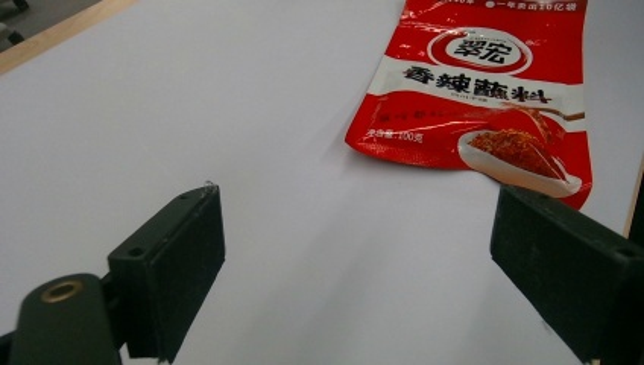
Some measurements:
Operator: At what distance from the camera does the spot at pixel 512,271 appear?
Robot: 0.090m
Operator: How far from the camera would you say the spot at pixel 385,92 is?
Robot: 0.258m
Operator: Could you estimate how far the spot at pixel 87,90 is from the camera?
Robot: 0.293m
